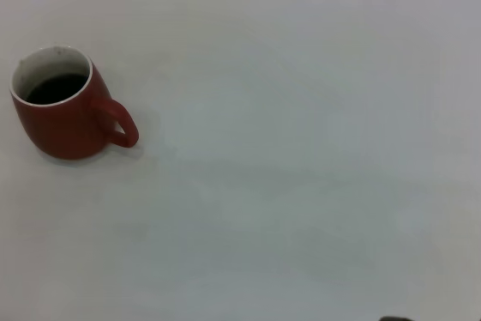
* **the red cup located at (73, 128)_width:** 10cm
